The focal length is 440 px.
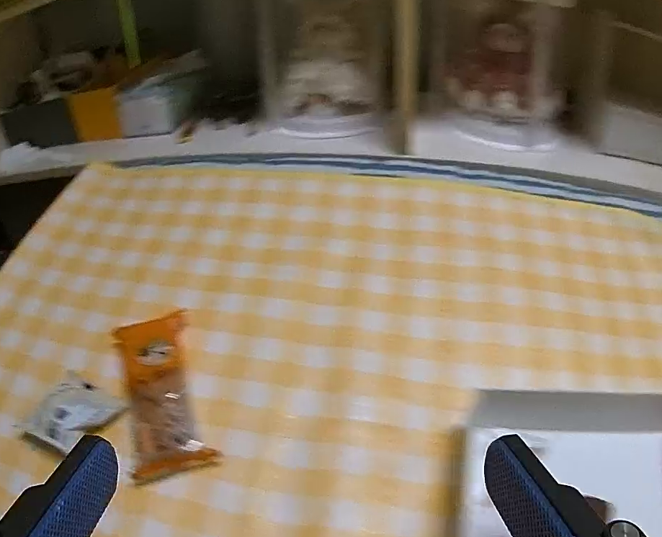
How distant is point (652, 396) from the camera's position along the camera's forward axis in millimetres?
242

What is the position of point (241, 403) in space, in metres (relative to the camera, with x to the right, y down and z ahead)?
(-0.061, 0.092, 0.290)

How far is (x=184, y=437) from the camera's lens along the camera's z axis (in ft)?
0.829

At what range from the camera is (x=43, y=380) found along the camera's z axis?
0.291 meters

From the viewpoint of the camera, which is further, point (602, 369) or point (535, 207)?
point (535, 207)

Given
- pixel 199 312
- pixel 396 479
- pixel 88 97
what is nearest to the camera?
pixel 396 479

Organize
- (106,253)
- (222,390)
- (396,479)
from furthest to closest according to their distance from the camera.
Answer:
(106,253) → (222,390) → (396,479)

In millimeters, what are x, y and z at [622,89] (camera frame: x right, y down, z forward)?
(428, -271, 507)

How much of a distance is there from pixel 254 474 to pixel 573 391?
0.213 m

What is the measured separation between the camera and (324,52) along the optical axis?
50.8cm

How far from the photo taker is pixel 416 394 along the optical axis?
295 millimetres

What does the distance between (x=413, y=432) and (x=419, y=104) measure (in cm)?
45.8

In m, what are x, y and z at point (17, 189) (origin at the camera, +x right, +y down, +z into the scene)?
(-0.555, -0.157, 0.642)

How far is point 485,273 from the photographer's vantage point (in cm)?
36.8

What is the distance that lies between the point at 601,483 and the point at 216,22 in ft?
2.708

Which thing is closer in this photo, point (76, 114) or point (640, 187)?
point (640, 187)

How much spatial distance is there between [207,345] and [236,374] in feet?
0.118

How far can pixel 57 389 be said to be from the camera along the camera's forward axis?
0.275 metres

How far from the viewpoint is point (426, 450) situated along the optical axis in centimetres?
26.6

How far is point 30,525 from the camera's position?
6.1 cm

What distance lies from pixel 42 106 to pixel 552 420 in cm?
77.5

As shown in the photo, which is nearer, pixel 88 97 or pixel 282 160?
pixel 282 160

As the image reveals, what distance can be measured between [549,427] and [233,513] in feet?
0.720
